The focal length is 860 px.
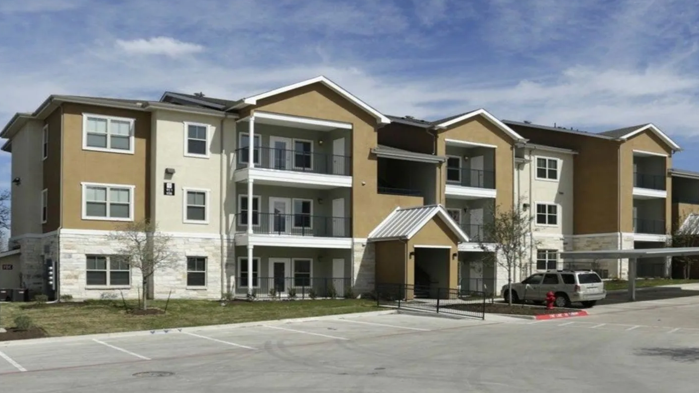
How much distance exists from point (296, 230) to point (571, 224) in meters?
20.3

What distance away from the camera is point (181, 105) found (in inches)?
1477

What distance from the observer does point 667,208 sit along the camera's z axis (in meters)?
54.8

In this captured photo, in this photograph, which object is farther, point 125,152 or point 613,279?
point 613,279

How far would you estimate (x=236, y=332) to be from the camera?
2702 centimetres

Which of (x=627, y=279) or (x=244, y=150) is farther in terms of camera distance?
(x=627, y=279)

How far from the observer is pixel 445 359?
19402 millimetres

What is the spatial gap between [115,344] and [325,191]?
65.5 feet

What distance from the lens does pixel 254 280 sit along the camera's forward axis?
40.2m

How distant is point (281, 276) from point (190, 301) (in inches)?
234

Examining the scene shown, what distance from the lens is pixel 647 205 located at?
55704 millimetres

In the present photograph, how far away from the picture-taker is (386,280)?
40541mm

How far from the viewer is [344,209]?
41.6 meters

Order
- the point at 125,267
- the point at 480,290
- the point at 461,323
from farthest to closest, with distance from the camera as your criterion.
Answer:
the point at 480,290
the point at 125,267
the point at 461,323

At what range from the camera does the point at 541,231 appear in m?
51.6

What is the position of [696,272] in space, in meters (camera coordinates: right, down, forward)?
(22.04, 4.82, 54.40)

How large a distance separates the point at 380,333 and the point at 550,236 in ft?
91.9

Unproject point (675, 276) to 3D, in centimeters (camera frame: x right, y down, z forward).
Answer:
(2108, 519, 5540)

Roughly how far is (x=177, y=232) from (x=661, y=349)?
22.5m

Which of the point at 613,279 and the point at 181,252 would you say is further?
the point at 613,279

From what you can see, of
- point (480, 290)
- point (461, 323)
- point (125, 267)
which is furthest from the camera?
point (480, 290)

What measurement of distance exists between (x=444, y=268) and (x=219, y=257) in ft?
35.6

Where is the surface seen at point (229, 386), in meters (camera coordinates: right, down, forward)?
(-2.10, 3.34, 15.20)
